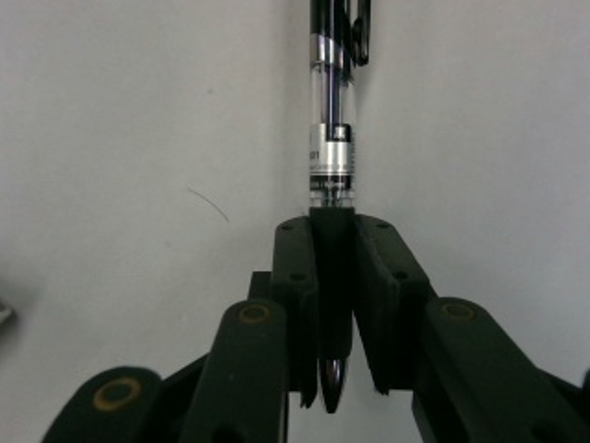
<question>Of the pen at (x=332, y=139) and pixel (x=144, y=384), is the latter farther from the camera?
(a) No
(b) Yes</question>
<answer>a</answer>
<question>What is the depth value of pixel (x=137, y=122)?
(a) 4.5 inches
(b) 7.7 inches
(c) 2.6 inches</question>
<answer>a</answer>
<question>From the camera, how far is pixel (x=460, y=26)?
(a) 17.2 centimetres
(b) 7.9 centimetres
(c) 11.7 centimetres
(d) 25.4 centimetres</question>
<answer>c</answer>
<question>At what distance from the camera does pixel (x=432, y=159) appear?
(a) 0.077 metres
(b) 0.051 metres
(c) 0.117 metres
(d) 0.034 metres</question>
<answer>c</answer>
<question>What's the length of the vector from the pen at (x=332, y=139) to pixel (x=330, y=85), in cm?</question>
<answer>1.1 centimetres</answer>
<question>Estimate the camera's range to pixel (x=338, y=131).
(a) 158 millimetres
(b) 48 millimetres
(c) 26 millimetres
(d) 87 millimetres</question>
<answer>d</answer>
